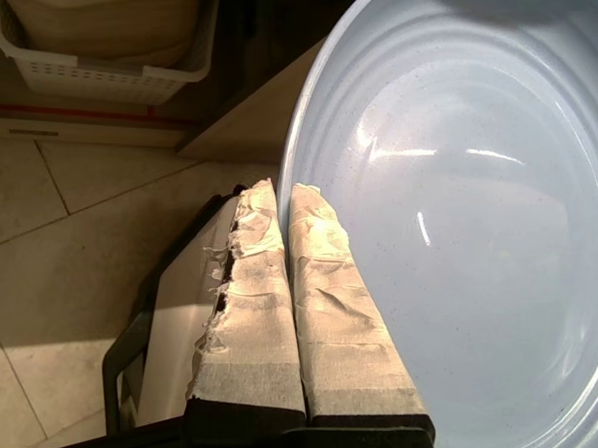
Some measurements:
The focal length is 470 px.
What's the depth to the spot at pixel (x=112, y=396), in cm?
Depth: 59 centimeters.
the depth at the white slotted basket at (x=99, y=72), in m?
0.58 meters, roughly.
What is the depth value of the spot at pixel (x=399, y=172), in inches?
Roughly 7 inches.
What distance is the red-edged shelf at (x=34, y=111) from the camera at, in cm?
67 centimeters, roughly.
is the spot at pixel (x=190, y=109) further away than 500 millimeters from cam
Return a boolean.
true
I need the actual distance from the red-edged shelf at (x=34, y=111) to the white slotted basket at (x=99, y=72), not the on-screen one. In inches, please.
Close to 7 inches.
